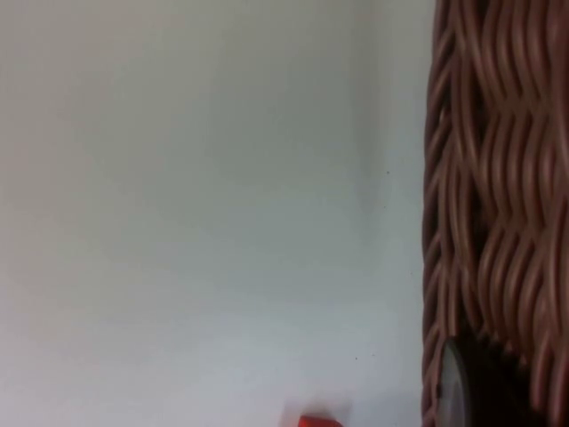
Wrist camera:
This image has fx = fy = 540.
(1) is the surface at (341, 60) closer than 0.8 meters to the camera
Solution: yes
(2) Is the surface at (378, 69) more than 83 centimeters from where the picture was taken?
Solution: no
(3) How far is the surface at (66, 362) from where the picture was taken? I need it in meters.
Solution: 0.286
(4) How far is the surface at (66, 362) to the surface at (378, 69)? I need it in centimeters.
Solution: 24.7
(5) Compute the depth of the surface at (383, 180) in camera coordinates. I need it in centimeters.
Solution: 35.2
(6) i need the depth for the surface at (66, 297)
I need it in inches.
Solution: 11.1
